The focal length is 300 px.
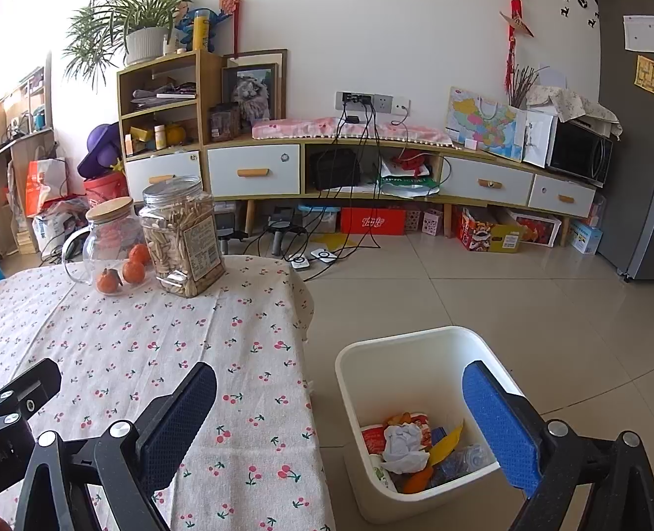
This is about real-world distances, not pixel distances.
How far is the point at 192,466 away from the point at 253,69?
1.417 meters

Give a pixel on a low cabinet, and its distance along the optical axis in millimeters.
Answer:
(390, 170), 1173 millimeters

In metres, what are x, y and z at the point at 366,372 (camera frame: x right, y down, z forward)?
(0.054, 0.150, 0.408)

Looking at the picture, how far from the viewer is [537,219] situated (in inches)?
48.87

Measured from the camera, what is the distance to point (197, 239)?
377 mm

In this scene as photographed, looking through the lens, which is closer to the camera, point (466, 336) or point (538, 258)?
point (466, 336)

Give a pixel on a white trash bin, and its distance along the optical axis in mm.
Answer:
(366, 354), 395 mm

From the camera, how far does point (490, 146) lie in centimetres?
121.5

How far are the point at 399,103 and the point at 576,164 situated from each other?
0.904 metres

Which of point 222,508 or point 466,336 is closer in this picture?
point 222,508

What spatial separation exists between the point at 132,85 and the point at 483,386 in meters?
1.509

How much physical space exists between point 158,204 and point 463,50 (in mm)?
1471

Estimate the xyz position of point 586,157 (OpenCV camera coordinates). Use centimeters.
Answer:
(122.5, -54.7, 98.9)

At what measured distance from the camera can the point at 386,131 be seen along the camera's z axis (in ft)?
3.559

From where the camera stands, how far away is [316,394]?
62.1 cm

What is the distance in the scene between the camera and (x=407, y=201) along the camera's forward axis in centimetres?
130.2

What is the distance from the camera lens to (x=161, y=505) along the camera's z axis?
15.5cm

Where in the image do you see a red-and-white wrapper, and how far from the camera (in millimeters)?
(375, 440), 446 millimeters

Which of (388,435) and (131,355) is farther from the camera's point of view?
(388,435)

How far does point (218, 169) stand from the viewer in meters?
1.094
